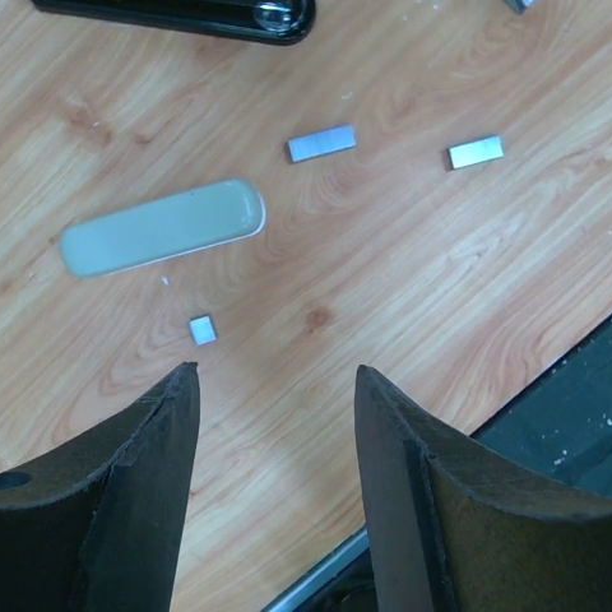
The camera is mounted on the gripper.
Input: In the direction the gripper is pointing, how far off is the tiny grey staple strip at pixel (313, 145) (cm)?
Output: 18 centimeters
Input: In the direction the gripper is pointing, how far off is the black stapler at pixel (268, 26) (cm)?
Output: 22 centimeters
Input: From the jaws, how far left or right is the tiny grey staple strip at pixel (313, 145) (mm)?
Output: right: 19 millimeters
